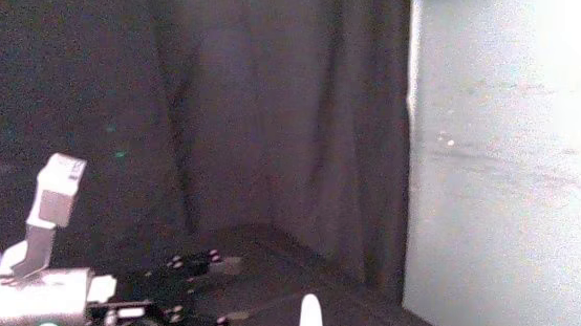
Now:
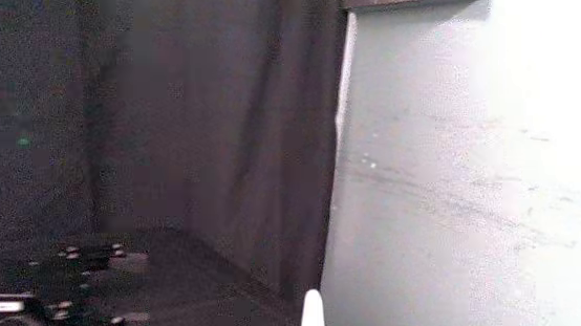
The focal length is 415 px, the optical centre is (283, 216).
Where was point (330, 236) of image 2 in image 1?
[411, 217]
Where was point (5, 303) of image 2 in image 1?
[131, 310]
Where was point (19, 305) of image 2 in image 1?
[141, 311]
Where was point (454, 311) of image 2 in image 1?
[550, 288]
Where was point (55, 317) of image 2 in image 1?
[171, 320]
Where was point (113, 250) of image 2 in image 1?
[211, 256]
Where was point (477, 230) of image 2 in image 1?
[571, 202]
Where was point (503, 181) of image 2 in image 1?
out of view
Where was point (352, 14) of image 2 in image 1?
out of view
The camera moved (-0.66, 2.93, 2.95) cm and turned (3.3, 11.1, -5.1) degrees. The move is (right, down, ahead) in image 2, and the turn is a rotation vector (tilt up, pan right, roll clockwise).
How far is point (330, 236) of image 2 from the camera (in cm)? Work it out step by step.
In image 1: (411, 217)
Lens distortion: small
With the camera's turn undone = (411, 217) rotated by (-3.3, -11.1, 5.1) degrees = (326, 248)
Shift in y = 248 - 236 = 12 px
Pixels from centre = 248 - 216 = 32 px
Depth = (focal length * move down - pixels from centre * move ahead) / shift = (415 * 2.93 - 32 * 2.95) / 12 = (1215.95 - 94.4) / 12 = 1121.55 / 12 = 93.5 cm
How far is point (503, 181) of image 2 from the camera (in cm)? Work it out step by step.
In image 1: out of view, so can't triangulate
Depth by eye ≈ 63.8 cm
